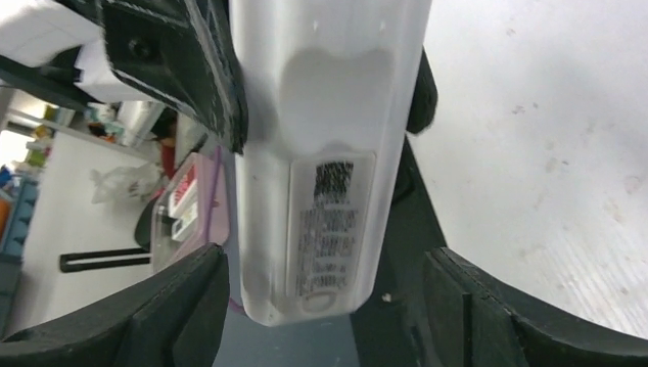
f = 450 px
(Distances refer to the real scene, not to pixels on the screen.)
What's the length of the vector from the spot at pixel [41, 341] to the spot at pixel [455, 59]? 0.448 m.
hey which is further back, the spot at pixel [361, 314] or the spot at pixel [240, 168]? The spot at pixel [361, 314].
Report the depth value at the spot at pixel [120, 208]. 2.504 m.
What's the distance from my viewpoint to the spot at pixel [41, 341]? 0.068 m.
